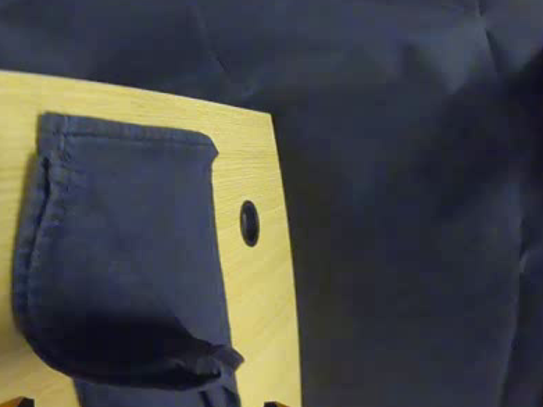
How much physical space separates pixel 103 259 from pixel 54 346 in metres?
0.082

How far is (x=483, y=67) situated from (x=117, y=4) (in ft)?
1.779

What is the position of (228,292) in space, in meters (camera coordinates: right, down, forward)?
(-0.045, 0.110, 0.476)

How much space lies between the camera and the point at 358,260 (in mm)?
659

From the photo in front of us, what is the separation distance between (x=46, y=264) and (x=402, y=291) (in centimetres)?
53.1

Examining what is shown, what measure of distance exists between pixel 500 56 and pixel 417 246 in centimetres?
32.5

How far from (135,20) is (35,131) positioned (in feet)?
1.569

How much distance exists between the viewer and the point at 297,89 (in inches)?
26.23

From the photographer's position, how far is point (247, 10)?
2.020 ft

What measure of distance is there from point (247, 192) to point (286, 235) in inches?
6.44

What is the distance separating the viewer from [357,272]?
2.172ft

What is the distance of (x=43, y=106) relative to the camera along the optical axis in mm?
242

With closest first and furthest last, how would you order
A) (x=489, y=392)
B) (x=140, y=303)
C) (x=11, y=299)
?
(x=11, y=299), (x=140, y=303), (x=489, y=392)

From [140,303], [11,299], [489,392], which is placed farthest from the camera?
[489,392]

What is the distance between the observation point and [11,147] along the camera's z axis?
0.709ft

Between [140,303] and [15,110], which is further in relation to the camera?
[140,303]

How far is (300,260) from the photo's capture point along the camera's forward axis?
0.706 m

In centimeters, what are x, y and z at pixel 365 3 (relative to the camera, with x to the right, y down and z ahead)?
(15.2, -31.8, 57.2)

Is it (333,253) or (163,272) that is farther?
(333,253)

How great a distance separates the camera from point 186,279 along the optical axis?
37.3 centimetres

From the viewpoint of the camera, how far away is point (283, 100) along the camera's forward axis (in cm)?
68.0

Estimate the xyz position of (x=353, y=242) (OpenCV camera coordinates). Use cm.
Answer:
(12.5, 6.4, 66.1)
